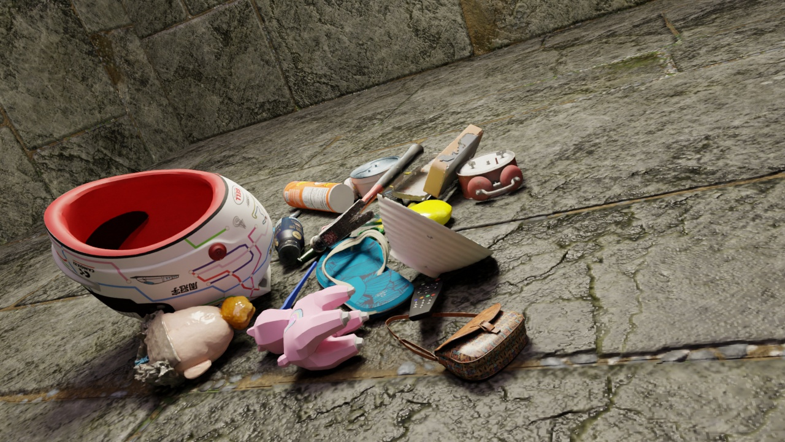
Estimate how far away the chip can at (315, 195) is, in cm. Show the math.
Edge pixels: (283, 191), (354, 200)
Real size across the line of sight ≈ 15.9 cm
Size in pixels = √((354 - 283)² + (200 - 191)²) = 72 px
Focal length ≈ 560 px
Depth = focal length × real size / size in pixels = 560 × 15.9 / 72 = 123.7 cm
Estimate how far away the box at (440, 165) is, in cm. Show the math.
Edge pixels: (398, 198), (483, 130)
Real size across the line of sight ≈ 21.3 cm
Size in pixels = √((483 - 398)² + (198 - 130)²) = 109 px
Depth = focal length × real size / size in pixels = 560 × 21.3 / 109 = 109.4 cm
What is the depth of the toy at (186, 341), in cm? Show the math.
Edge pixels: (135, 378), (253, 305)
Real size across the line of sight ≈ 19.2 cm
Size in pixels = √((253 - 135)² + (378 - 305)²) = 139 px
Depth = focal length × real size / size in pixels = 560 × 19.2 / 139 = 77.4 cm
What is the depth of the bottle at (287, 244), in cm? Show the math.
Edge pixels: (288, 216), (289, 266)
Real size across the line of sight ≈ 9.4 cm
Size in pixels = √((289 - 288)² + (266 - 216)²) = 50 px
Depth = focal length × real size / size in pixels = 560 × 9.4 / 50 = 105.3 cm
